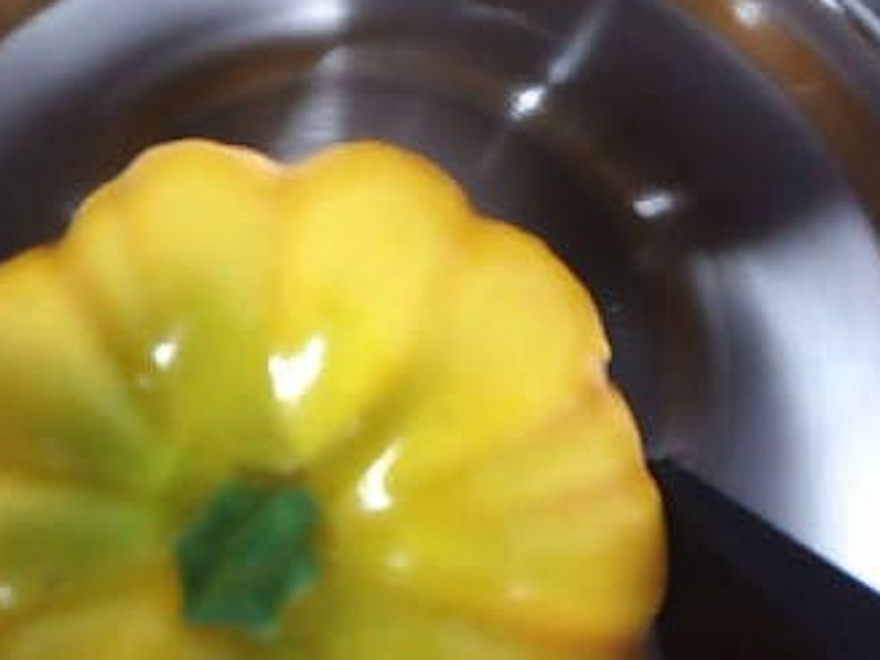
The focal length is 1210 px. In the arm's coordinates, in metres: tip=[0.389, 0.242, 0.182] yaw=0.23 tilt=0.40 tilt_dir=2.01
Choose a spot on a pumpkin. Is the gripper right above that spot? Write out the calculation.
Pumpkin: at (280, 655)
Spot straight below the gripper: (277, 509)
Error right in the picture ≈ 0.002 m
Error up in the picture ≈ -0.005 m
Picture right, in the arm's axes = (cos(yaw), sin(yaw)) = (cos(0.23), sin(0.23)) = (0.974, 0.228)
Picture up, in the arm's axes = (-sin(yaw), cos(yaw)) = (-0.228, 0.974)
Move = error right × picture right + error up × picture up = 0.002 × (0.974, 0.228) + (-0.005) × (-0.228, 0.974) = (0.003, -0.004) m
Goal = tip + move = (0.389, 0.242) + (0.003, -0.004) = (0.392, 0.238) m
Length of the move = √(0.003² + (-0.004)²) = 0.005 m
Lined up (within 0.02 m)? 0.005 < 0.02, so yes
